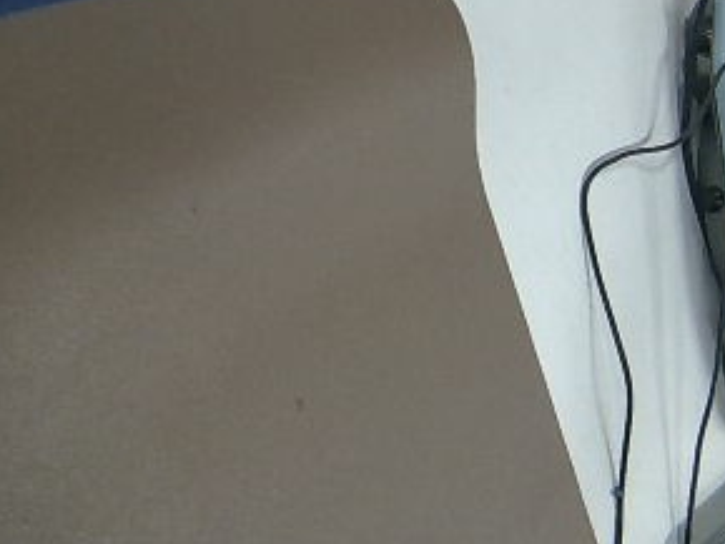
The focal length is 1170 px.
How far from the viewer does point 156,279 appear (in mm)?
273

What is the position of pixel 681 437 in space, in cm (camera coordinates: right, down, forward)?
(18.6, 9.6, 72.3)

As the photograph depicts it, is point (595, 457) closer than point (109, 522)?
No

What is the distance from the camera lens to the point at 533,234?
621 millimetres

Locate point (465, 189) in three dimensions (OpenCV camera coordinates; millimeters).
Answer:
(33, -27, 384)

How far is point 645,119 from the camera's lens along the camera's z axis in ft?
2.449

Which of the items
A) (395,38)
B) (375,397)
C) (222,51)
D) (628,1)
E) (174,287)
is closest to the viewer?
(174,287)

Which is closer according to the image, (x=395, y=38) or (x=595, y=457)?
(x=395, y=38)

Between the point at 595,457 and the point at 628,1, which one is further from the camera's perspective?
the point at 628,1

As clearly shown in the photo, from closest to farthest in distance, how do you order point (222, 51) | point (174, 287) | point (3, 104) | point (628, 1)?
point (3, 104) → point (174, 287) → point (222, 51) → point (628, 1)

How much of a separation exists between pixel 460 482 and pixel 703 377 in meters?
0.434

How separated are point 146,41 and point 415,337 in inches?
4.92

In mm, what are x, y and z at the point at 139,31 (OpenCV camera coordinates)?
(-54, -59, 278)

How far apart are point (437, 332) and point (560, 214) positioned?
0.302 m

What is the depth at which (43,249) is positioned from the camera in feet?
0.814

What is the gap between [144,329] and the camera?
0.269 m

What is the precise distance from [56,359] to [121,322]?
0.067ft

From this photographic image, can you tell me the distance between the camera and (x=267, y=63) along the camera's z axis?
315 millimetres

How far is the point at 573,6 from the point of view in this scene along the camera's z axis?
0.691 m

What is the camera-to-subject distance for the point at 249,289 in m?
0.299

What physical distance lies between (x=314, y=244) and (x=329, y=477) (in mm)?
62

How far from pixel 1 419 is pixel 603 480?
1.516 ft

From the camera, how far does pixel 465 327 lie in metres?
0.374
